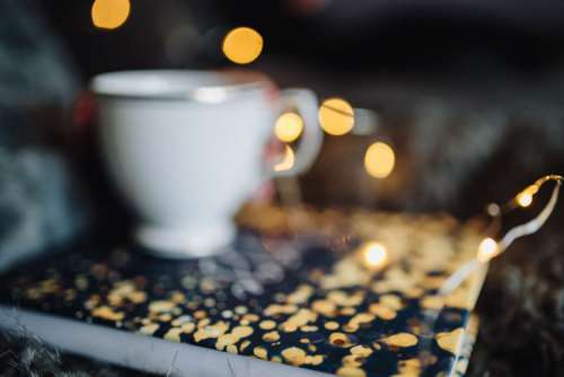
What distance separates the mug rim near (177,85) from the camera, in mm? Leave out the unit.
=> 416
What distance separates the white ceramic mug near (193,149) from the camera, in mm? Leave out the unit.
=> 360
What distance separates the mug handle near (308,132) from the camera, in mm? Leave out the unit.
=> 404
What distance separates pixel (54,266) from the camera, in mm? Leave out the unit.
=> 373
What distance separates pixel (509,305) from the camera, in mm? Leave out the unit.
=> 343
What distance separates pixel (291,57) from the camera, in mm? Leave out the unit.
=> 510
